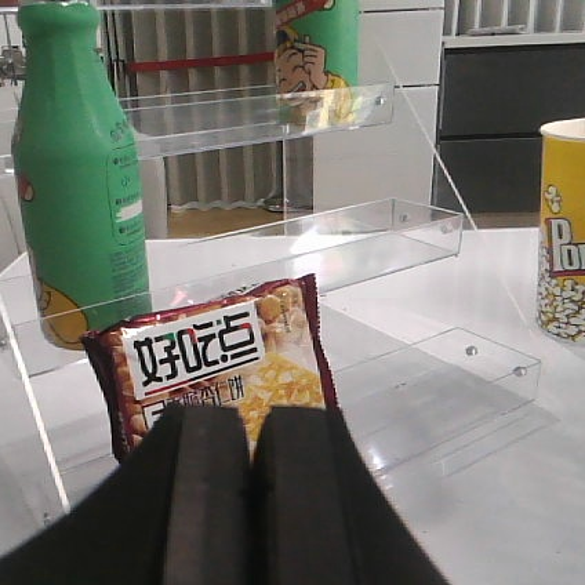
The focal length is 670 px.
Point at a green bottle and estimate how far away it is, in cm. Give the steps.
Pixel: (75, 152)
Opposite edges: (17, 181), (136, 164)
Apparent size = √((136 - 17)² + (181 - 164)²) = 120 px
True size ≈ 6.2 cm
Distance = focal length × true size / apparent size = 670 × 6.2 / 120 = 34.6 cm
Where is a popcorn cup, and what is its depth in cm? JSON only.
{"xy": [580, 249], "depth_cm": 55.2}
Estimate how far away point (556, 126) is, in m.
0.586
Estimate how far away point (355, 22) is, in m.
0.511
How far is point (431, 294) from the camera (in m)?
0.710
